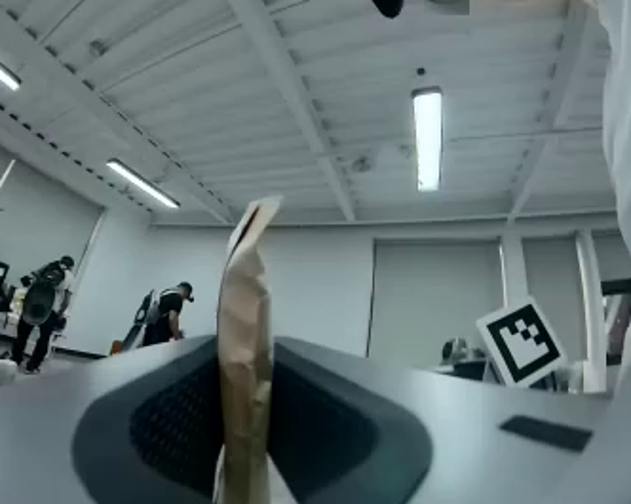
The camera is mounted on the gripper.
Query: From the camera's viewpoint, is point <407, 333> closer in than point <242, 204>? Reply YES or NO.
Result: YES
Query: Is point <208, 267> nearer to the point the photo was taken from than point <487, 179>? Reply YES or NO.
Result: NO
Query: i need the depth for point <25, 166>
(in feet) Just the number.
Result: 9
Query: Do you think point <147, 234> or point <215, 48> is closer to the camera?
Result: point <215, 48>
